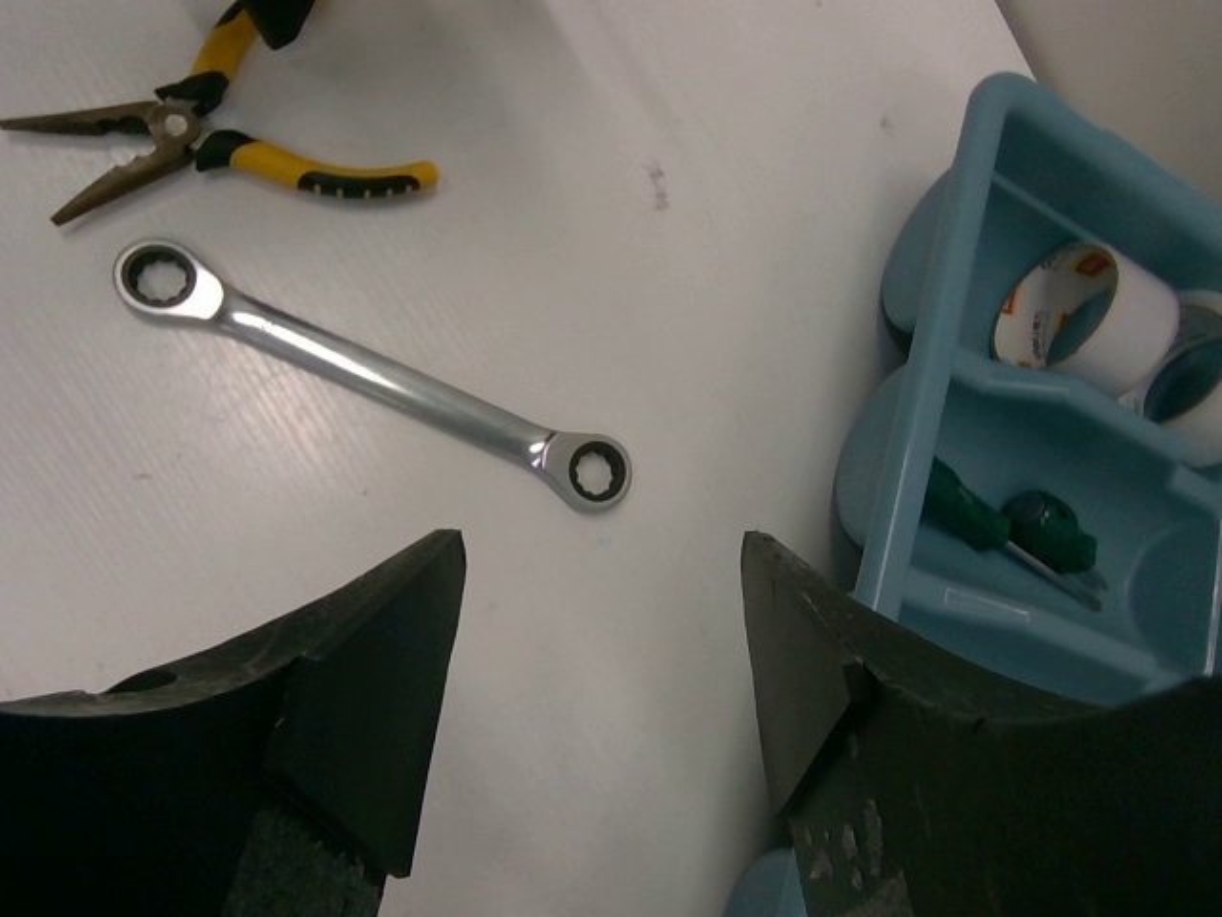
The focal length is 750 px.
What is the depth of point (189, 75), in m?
0.312
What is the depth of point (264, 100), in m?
0.326
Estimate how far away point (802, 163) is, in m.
0.430
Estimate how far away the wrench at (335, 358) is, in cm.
31.3
